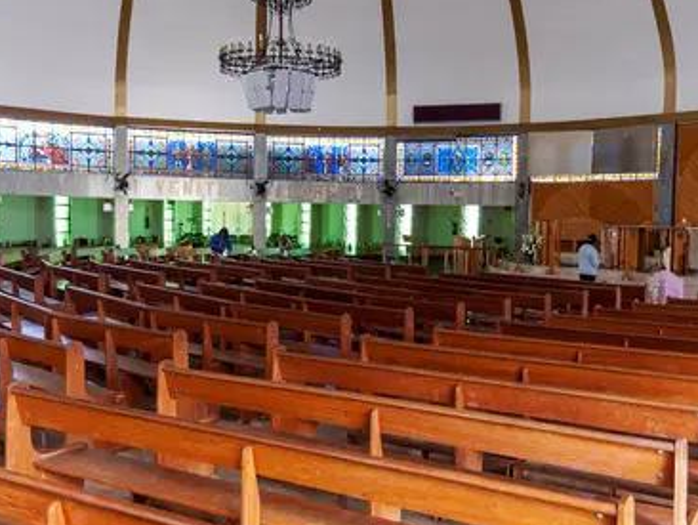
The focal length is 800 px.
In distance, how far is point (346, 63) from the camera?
2076cm

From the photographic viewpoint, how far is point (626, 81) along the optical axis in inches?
727

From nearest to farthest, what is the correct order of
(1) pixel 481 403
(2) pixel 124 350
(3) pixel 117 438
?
(3) pixel 117 438
(1) pixel 481 403
(2) pixel 124 350

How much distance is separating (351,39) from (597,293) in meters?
13.1

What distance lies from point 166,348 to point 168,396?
734 mm

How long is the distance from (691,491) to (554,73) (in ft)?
56.0

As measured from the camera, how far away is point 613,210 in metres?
19.0

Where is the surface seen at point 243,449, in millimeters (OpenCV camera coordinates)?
(-327, 579, 2500)

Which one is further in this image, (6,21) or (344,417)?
(6,21)

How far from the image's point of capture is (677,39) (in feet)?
56.6

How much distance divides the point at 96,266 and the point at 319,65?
4.43 metres

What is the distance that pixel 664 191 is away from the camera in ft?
58.7

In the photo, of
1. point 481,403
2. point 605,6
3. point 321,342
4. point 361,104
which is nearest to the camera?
point 481,403

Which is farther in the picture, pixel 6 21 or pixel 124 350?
pixel 6 21

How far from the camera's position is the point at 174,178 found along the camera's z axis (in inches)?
824

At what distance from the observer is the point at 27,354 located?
4096 millimetres

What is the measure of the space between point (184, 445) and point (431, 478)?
2.99 feet

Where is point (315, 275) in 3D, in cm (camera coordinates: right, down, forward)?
(-48, 19, 1159)

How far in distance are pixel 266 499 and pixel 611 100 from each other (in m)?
17.9

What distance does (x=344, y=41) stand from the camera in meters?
20.3

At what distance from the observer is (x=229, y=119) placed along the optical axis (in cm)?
2116

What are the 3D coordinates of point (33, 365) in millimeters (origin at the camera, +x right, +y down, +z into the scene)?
(-2204, 720, 5681)

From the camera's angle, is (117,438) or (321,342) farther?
(321,342)
